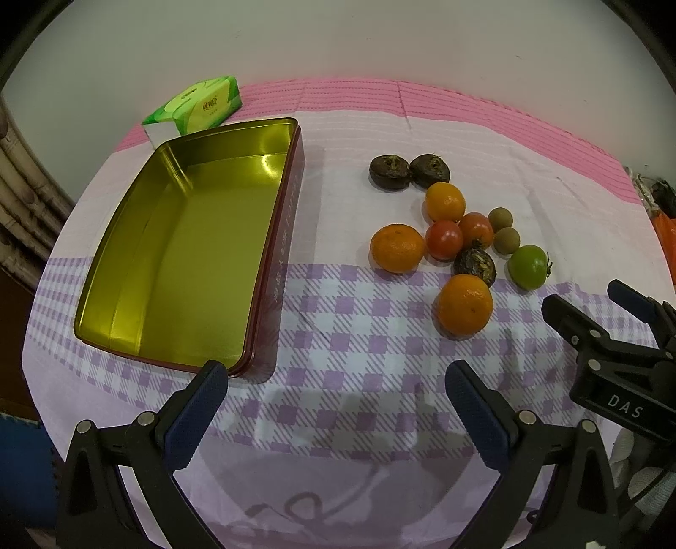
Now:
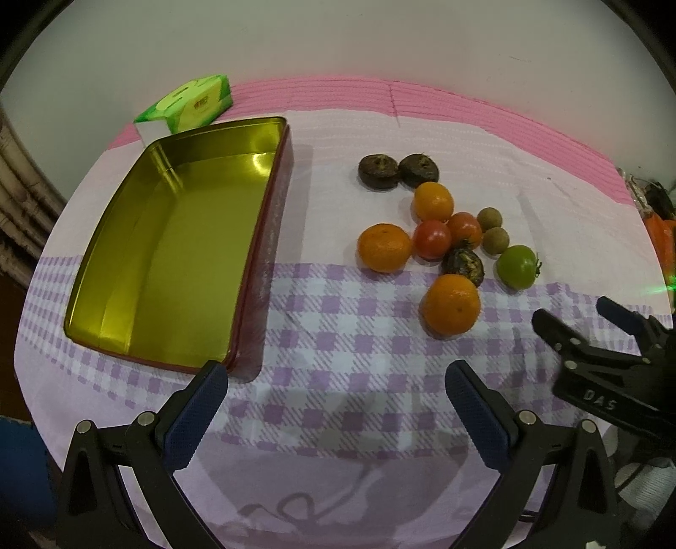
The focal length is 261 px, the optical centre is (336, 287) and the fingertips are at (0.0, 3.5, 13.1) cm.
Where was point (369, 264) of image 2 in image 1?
[383, 264]
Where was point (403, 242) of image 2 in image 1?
[416, 243]
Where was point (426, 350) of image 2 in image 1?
[439, 351]
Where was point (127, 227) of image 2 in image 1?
[137, 229]
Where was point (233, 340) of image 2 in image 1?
[248, 341]
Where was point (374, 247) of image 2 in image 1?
[388, 248]
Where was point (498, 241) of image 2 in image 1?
[509, 241]
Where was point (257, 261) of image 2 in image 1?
[271, 262]
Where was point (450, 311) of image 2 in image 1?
[463, 311]
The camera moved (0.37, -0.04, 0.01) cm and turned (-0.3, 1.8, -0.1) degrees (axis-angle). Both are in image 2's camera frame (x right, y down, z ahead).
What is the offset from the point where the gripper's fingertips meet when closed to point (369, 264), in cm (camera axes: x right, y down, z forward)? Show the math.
In image 1: (383, 264)
Lens distortion: small
With the camera's turn undone = (383, 264) rotated by (0.3, -1.8, 0.1) degrees = (375, 263)
Shift in x = 375 - 369 = 6 px, too small to triangulate
Estimated depth ≈ 18.0 cm
Right of the camera = (x - centre x) · depth / focal length = (369 - 336) · 18.0 / 261 = 2.3 cm
Down from the camera = (y - centre y) · depth / focal length = (264 - 287) · 18.0 / 261 = -1.6 cm
From the fingertips = (right, down, depth) - fingertips = (2.3, -1.6, 18.0) - (0.0, 3.5, 13.1) = (2.3, -5.1, 4.9) cm
Between the fingers? no
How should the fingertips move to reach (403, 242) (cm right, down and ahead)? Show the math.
In image 1: (416, 243)
Lens distortion: small
With the camera's turn undone = (416, 243) rotated by (0.3, -1.8, 0.1) degrees = (407, 242)
Shift in x = 407 - 403 = 4 px, too small to triangulate
Estimated depth ≈ 17.4 cm
Right of the camera ≈ 4.6 cm
Down from the camera ≈ -3.1 cm
From the fingertips = (right, down, depth) - fingertips = (4.6, -3.1, 17.4) - (0.0, 3.5, 13.1) = (4.6, -6.6, 4.3) cm
Between the fingers? no
